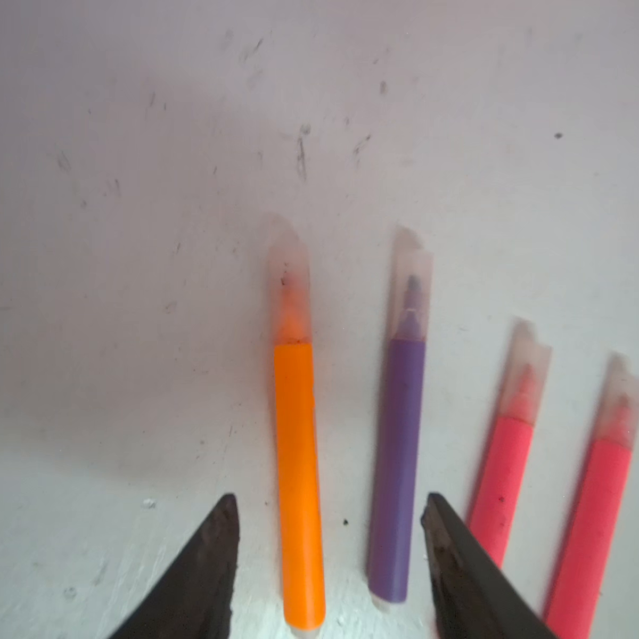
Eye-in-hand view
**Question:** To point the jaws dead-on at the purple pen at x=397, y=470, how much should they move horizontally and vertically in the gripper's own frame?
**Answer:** 27 millimetres right / 27 millimetres down.

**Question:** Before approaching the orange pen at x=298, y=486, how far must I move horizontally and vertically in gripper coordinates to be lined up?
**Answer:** 11 millimetres left / 22 millimetres down.

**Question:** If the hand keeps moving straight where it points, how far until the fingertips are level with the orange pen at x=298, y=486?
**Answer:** 27 millimetres.

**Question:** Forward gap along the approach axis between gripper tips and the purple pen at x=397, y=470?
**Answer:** 38 millimetres.

